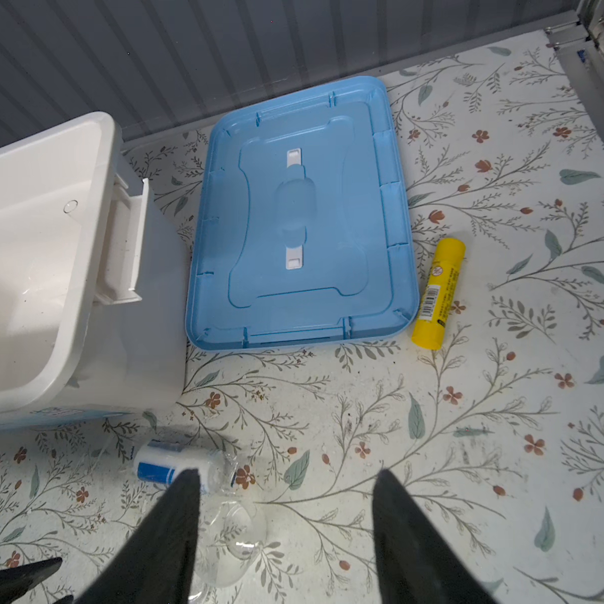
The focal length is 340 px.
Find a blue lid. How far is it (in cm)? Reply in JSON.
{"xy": [301, 273], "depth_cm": 36.8}
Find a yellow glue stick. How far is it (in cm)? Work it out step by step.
Pixel: (449, 254)
Endpoints: (425, 348), (452, 238)
Apparent size = √((452 − 425)² + (348 − 238)²) = 113 px
Physical size ≈ 10.0 cm
Depth = focal length × physical size / apparent size = 340 × 10.0 / 113 = 30.1 cm
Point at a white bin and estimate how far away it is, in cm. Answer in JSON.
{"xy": [3, 280], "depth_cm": 46.6}
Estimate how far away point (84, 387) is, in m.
0.24
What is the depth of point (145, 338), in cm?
29.8
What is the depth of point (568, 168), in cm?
33.2
